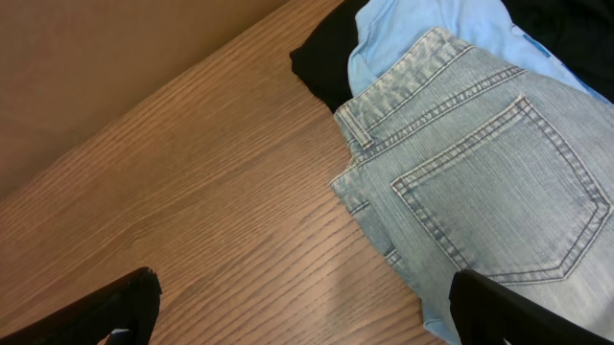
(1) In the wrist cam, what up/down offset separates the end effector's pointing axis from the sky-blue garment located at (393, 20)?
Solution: 80 millimeters up
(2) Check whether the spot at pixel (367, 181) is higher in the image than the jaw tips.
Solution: yes
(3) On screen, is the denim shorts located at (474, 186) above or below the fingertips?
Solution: above
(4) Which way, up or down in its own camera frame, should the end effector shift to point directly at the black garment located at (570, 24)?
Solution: up
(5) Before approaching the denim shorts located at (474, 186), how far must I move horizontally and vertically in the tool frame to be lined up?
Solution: 139 millimeters to the right, 46 millimeters down
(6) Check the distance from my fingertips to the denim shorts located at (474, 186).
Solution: ~214 millimeters
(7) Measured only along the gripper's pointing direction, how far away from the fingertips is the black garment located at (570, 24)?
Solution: ~264 millimeters
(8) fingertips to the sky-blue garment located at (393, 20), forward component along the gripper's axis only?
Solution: ~278 millimeters
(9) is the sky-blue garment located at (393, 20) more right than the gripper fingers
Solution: yes
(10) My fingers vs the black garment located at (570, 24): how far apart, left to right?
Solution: 258 millimeters to the right
